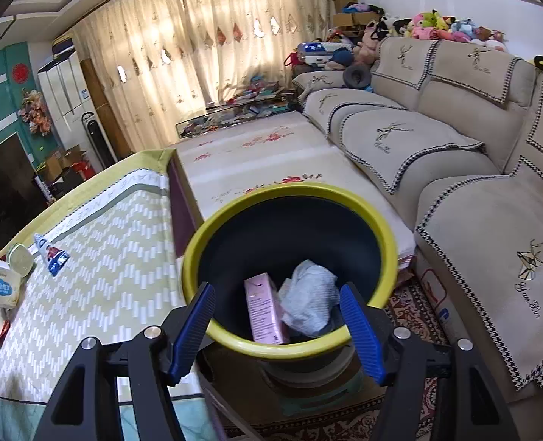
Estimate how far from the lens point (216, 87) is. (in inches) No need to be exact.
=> ~97 in
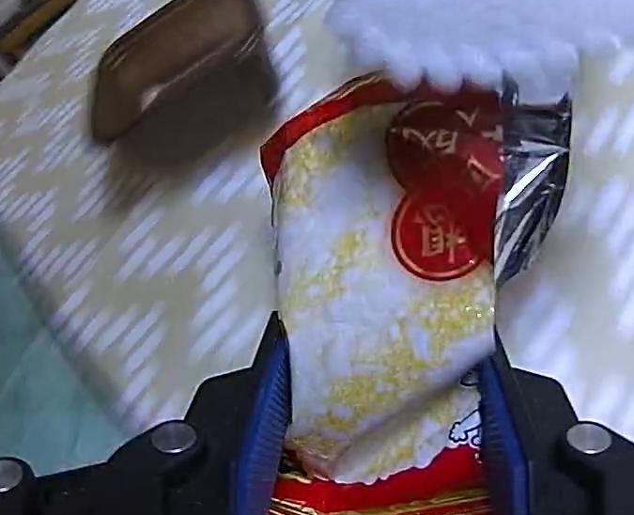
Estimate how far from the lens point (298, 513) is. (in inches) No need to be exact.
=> ~4 in
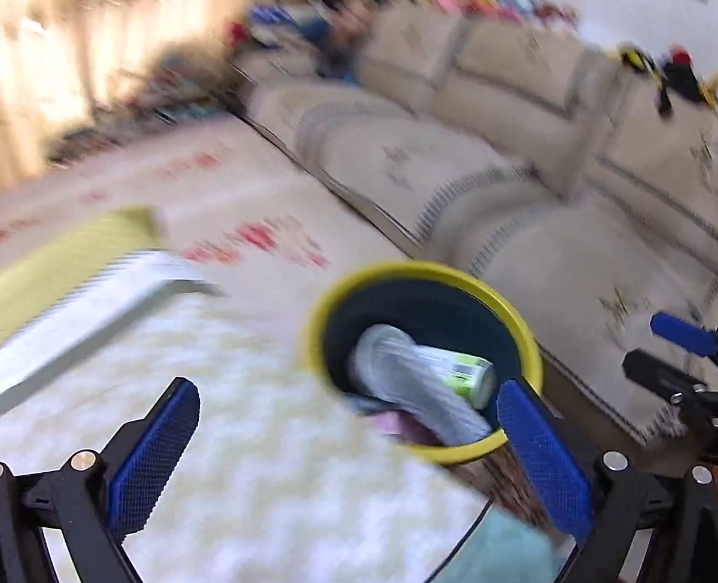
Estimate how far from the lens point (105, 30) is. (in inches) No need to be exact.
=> ~62 in
